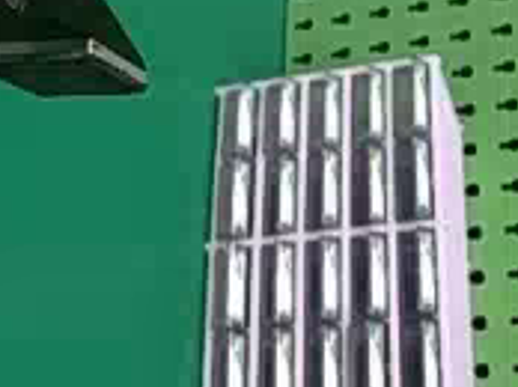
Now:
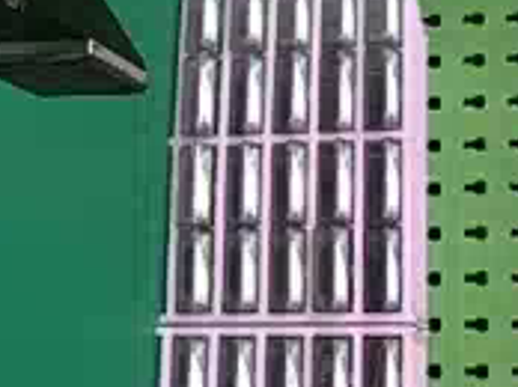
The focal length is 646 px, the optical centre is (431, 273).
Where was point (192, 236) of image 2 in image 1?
[226, 339]
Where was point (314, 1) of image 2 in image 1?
[343, 101]
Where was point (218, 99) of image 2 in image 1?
[252, 201]
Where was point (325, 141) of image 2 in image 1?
[358, 235]
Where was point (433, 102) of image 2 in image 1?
[471, 190]
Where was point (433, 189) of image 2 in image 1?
[475, 277]
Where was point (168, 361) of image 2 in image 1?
out of view
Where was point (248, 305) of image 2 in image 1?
out of view
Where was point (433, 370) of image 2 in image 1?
out of view
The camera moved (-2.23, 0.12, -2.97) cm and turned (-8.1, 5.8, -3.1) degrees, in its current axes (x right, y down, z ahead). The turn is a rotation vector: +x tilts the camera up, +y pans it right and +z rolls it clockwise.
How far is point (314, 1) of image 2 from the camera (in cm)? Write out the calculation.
In image 1: (343, 101)
Lens distortion: small
With the camera's turn undone = (343, 101) rotated by (8.1, -5.8, 3.1) degrees = (282, -13)
Shift in x = 282 - 314 = -32 px
Pixels from centre = 282 - 431 = -149 px
Depth = (focal length · move right - pixels from centre · move ahead) / shift = (646 · (-2.23) - (-149) · (-2.97)) / (-32) = (-1440.58 - 442.53) / (-32) = -1883.11 / (-32) = 58.8 cm
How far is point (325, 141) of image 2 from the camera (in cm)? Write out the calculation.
In image 1: (358, 235)
Lens distortion: small
With the camera's turn undone = (358, 235) rotated by (8.1, -5.8, 3.1) degrees = (293, 135)
Shift in x = 293 - 325 = -32 px
Pixels from centre = 293 - 431 = -138 px
Depth = (focal length · move right - pixels from centre · move ahead) / shift = (646 · (-2.23) - (-138) · (-2.97)) / (-32) = (-1440.58 - 409.86) / (-32) = -1850.44 / (-32) = 57.8 cm
